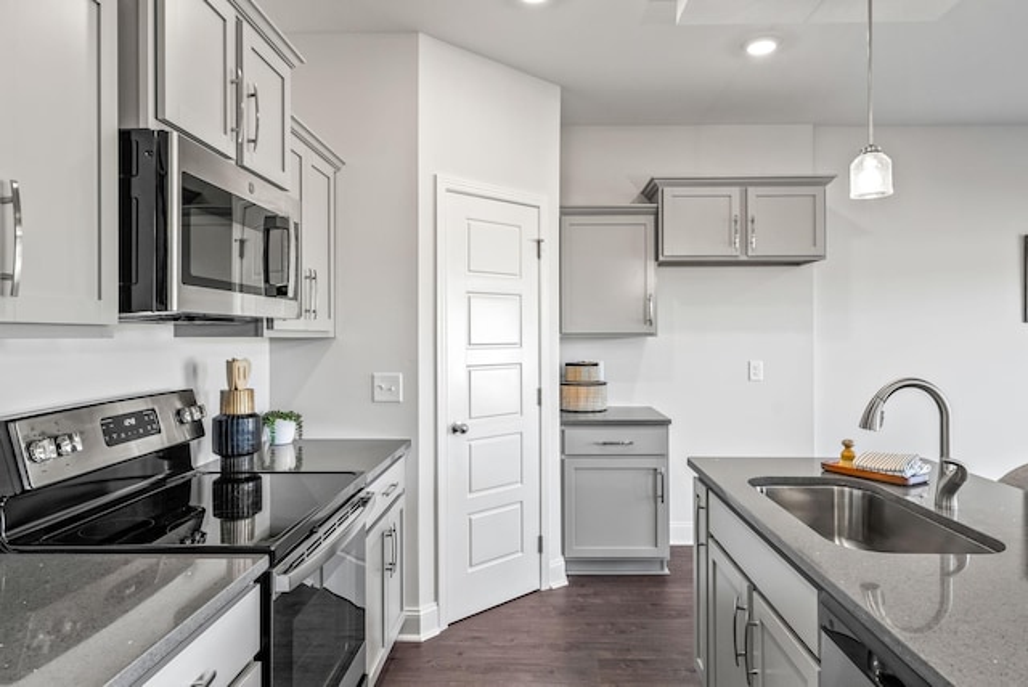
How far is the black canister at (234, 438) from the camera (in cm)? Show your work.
Endpoints: (212, 435), (263, 435)
Actual size ≈ 17.7 cm
Size in pixels = 263 − 212 = 51 px
Focal length ≈ 660 px
Depth = focal length × actual size ÷ size in pixels = 660 × 17.7 ÷ 51 = 229.1 cm
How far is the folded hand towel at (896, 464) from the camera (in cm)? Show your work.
Endpoints: (853, 461), (930, 467)
Actual size ≈ 22.5 cm
Size in pixels = √((930 − 853)² + (467 − 461)²) = 77 px
Depth = focal length × actual size ÷ size in pixels = 660 × 22.5 ÷ 77 = 192.9 cm
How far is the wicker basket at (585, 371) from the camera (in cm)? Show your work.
Endpoints: (562, 372), (603, 371)
Actual size ≈ 24.0 cm
Size in pixels = √((603 − 562)² + (372 − 371)²) = 41 px
Depth = focal length × actual size ÷ size in pixels = 660 × 24.0 ÷ 41 = 386.3 cm
